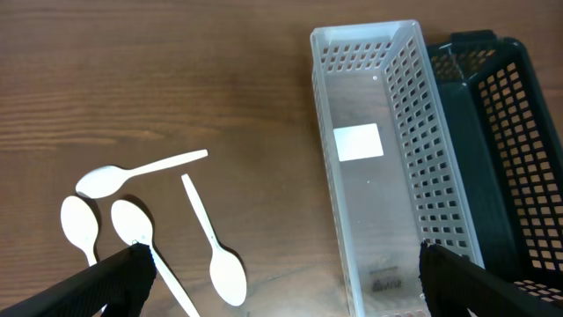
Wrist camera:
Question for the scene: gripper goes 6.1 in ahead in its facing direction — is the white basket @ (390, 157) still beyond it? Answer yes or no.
Yes.

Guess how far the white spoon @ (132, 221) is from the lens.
Approx. 13.4 in.

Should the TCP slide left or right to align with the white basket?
Right.

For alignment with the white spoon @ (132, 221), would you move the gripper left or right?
Left.

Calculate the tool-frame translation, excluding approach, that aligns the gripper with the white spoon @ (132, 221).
Left 7.1 in, then down 5.7 in.

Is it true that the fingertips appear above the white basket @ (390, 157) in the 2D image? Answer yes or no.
No.

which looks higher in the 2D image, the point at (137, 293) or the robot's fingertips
The robot's fingertips.

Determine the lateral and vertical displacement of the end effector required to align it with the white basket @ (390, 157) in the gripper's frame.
Right 5.6 in, then down 3.7 in.

